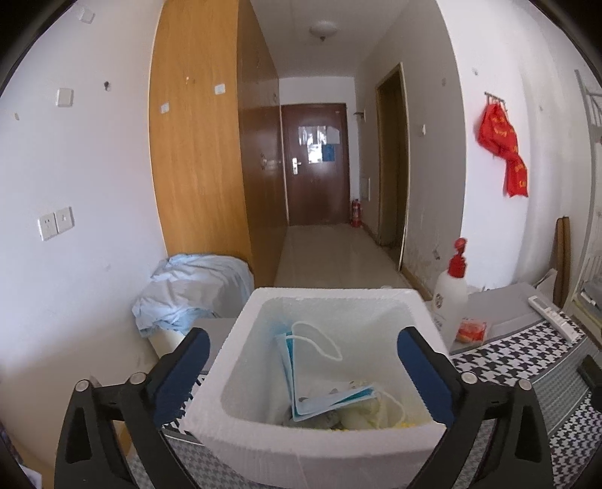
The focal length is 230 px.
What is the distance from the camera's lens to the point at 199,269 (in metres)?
1.199

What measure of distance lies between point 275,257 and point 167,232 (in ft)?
3.951

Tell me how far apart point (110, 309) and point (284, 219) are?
104.50 inches

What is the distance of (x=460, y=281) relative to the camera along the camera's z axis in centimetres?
26.6

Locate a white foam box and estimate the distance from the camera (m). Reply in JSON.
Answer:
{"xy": [301, 455], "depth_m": 0.093}

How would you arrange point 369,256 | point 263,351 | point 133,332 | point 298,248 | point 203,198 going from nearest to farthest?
point 263,351
point 133,332
point 203,198
point 369,256
point 298,248

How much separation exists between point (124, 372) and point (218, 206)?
104.0cm

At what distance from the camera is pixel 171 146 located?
1063 millimetres

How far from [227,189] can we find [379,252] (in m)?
2.007

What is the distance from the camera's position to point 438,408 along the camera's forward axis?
6.3 centimetres

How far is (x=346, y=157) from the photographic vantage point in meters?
3.375

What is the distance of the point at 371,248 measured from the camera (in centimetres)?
275.8

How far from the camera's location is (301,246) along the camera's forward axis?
116.24 inches

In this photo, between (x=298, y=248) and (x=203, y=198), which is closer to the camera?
(x=203, y=198)

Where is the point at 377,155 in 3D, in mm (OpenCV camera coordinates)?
(916, -1299, 2532)

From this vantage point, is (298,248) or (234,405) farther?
(298,248)

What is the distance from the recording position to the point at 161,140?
3.419ft

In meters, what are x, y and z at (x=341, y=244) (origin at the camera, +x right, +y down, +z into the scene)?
(0.503, -0.224, 2.939)
